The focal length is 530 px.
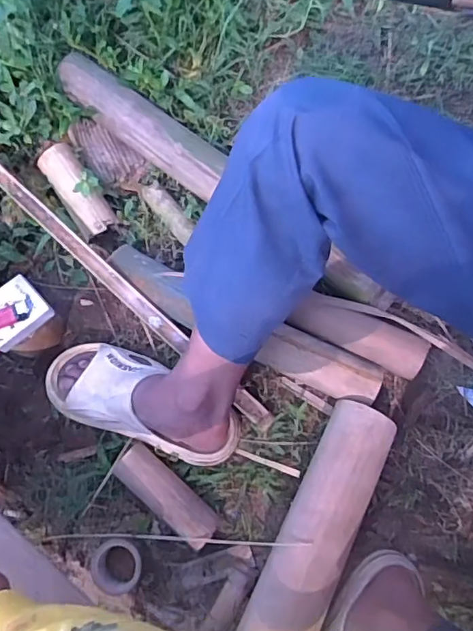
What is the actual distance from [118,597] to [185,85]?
0.758 meters

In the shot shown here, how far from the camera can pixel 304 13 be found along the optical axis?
33.97 inches

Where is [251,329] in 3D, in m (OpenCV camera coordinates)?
(0.017, 0.015, 0.581)

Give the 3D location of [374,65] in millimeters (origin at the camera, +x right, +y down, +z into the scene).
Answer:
(226, -409, 848)

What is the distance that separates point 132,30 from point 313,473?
28.02 inches

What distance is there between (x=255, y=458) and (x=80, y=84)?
0.597 meters

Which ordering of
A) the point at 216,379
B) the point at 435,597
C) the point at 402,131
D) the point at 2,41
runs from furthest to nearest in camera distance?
1. the point at 2,41
2. the point at 435,597
3. the point at 216,379
4. the point at 402,131

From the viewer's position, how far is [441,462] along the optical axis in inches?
28.67

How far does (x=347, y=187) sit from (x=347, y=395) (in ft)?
1.085

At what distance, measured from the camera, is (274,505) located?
73.0 cm

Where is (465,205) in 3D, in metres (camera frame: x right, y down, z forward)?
(0.202, -0.097, 0.455)

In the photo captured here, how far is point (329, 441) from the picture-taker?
68.5cm

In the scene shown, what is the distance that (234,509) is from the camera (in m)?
0.727

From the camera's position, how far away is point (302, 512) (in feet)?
2.146

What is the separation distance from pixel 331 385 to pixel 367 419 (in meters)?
0.066

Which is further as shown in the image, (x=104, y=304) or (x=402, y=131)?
(x=104, y=304)

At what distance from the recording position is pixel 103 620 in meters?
0.365

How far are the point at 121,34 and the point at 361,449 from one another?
0.715 meters

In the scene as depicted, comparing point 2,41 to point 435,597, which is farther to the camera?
point 2,41

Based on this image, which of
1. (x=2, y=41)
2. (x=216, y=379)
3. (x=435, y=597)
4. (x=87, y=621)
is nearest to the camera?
(x=87, y=621)

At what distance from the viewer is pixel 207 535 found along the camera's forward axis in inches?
26.36

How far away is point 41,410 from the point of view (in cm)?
77.2

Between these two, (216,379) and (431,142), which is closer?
(431,142)
